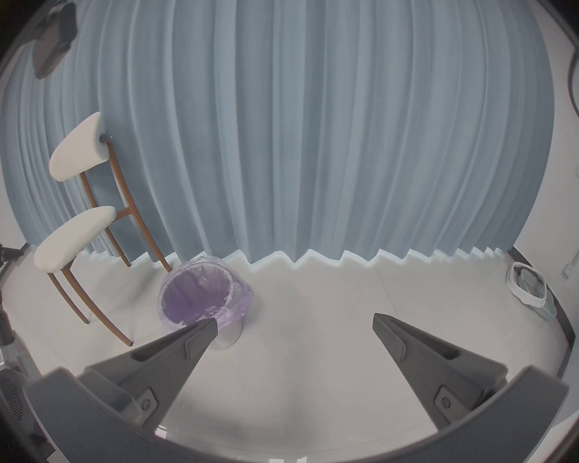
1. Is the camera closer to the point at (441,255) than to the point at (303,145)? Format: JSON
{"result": false}
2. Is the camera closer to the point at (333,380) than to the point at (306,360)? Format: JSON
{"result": true}
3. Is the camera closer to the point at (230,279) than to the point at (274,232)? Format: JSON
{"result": true}
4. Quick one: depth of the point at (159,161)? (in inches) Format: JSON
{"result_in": 22.0}
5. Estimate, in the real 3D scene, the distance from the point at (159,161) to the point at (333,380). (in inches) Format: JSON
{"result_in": 39.8}
